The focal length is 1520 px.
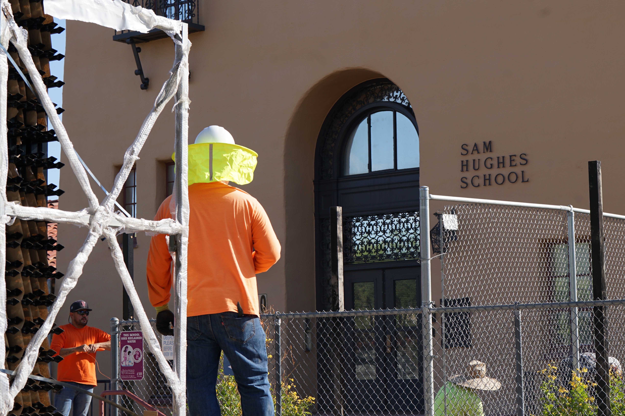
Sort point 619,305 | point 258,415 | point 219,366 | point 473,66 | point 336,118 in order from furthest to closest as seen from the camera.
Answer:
point 336,118 > point 473,66 > point 219,366 > point 619,305 > point 258,415

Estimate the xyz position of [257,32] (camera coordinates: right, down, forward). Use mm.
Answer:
(-894, -2877, 24922)

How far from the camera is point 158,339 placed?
19.5m

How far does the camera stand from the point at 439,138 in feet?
69.3

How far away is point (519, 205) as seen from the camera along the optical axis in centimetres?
1398

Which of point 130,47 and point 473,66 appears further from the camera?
point 130,47

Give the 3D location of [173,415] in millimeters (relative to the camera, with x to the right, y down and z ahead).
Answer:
(-688, 1032, 7551)

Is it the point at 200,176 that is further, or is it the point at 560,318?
the point at 560,318

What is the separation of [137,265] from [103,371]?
210 cm

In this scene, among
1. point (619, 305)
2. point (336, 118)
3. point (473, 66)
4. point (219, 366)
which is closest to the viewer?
point (619, 305)

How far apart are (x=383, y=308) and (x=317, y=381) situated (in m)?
2.73

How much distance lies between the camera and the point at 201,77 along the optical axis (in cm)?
2584

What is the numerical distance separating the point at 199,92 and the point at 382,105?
3477 millimetres

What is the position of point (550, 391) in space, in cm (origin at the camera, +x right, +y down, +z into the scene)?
(218, 168, 1394)

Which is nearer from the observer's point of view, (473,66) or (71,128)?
(473,66)

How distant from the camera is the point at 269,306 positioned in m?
23.6

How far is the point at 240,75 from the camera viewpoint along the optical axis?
987 inches

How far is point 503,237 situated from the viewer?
19.9m

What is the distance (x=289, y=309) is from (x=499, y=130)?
516 cm

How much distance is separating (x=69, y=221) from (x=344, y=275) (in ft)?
59.2

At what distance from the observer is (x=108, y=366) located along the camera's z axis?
2667 cm

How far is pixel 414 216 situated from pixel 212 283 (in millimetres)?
15047

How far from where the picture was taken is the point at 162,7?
26.5 meters
